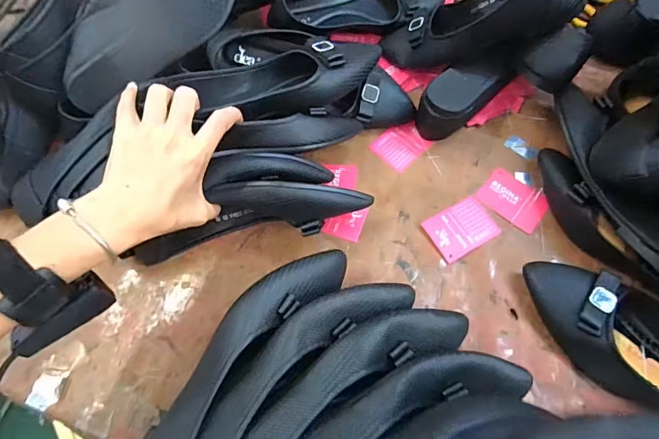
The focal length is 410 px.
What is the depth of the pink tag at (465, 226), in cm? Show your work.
Edge pixels: (433, 244), (487, 211)
Real span ≈ 7.1 cm
Span in pixels = √((487 - 433)² + (244 - 211)²) = 63 px
Depth = focal length × real span / span in pixels = 410 × 7.1 / 63 = 46.2 cm
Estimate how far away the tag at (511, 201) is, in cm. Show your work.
Edge pixels: (486, 180), (542, 218)
Real span ≈ 7.9 cm
Span in pixels = √((542 - 486)² + (218 - 180)²) = 68 px
Depth = focal length × real span / span in pixels = 410 × 7.9 / 68 = 47.6 cm
